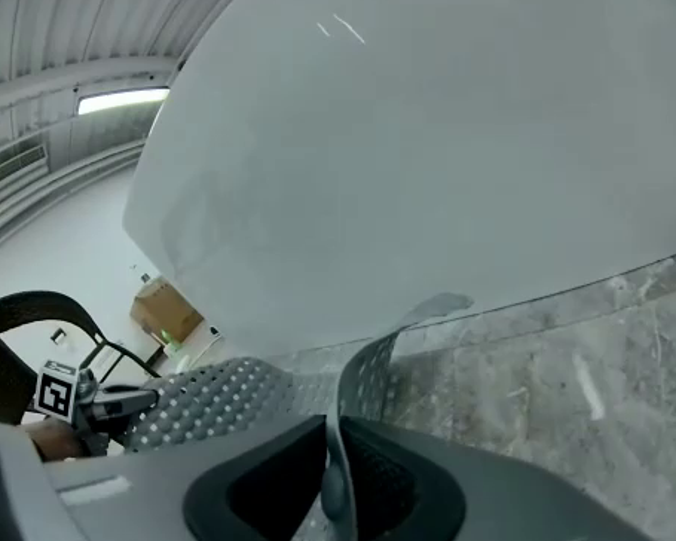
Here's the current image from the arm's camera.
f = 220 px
- I'm trying to figure out if the spot at pixel [456, 400] or the spot at pixel [174, 332] is closer to the camera. Which?
- Of the spot at pixel [456, 400] and the spot at pixel [174, 332], the camera is closer to the spot at pixel [456, 400].
- Estimate the distance between the camera and the spot at pixel [494, 399]. (Unit: inches)
- From where the picture was taken, the spot at pixel [494, 399] is about 8.2 inches away.
- Can you tell how far the spot at pixel [239, 122] is from the camera? (Unit: inches)
- The spot at pixel [239, 122] has a depth from the camera of 10.6 inches.
- What's the camera depth reading for the spot at pixel [450, 232]? (Unit: inches)
- From where the picture was taken, the spot at pixel [450, 232] is about 10.9 inches away.
